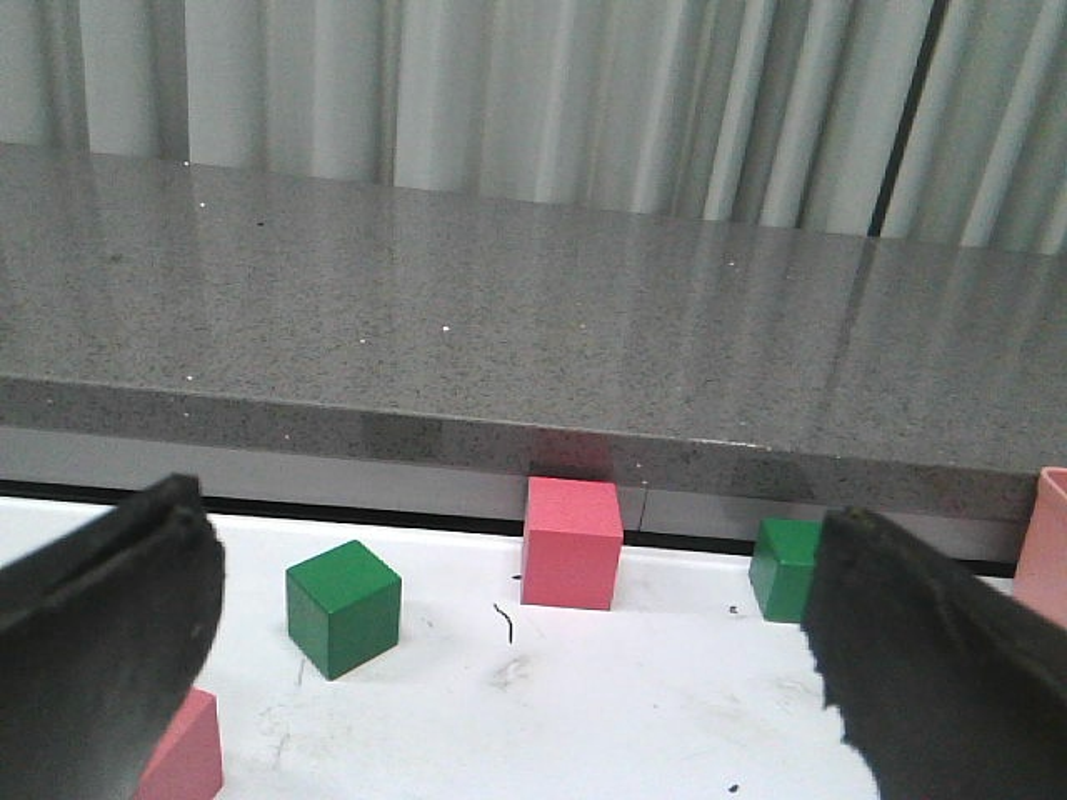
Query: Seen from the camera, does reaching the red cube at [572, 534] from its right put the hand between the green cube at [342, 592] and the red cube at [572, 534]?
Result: no
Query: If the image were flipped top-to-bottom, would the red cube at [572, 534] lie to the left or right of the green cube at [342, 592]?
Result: right
